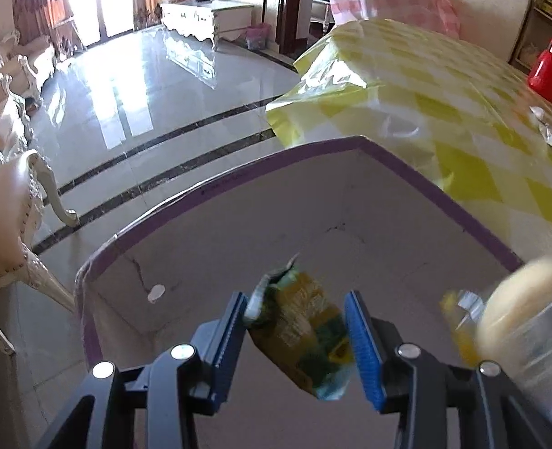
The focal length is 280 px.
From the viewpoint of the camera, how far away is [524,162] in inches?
8.22

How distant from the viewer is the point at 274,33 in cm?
235.8

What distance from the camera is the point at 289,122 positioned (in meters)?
0.33

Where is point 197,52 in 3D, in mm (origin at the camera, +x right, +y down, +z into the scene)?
(-866, -1808, 2469)

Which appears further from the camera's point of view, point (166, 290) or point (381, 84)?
point (381, 84)

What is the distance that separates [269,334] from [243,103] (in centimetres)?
188.2

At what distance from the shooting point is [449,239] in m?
0.19

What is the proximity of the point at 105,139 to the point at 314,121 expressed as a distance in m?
1.72

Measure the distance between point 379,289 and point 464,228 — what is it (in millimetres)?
109

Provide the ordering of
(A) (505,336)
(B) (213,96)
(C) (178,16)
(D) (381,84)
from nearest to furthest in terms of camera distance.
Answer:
(A) (505,336), (D) (381,84), (B) (213,96), (C) (178,16)

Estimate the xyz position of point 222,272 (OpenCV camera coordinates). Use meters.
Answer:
(-0.048, 0.042, 0.240)

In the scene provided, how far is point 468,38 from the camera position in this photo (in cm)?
100.6

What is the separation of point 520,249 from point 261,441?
0.24 metres

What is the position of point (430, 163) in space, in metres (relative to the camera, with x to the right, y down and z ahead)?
(0.126, -0.051, 0.199)

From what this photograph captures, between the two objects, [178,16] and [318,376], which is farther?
[178,16]

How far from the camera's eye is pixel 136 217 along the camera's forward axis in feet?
3.68

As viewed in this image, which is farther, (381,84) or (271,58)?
(271,58)

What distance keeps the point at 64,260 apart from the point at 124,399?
126.6 centimetres

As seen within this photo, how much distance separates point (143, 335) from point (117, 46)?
4.39 meters

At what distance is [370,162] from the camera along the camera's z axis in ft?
0.74

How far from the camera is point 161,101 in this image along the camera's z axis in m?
1.79

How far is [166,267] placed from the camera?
0.20m

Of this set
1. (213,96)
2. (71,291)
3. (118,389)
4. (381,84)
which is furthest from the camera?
(213,96)
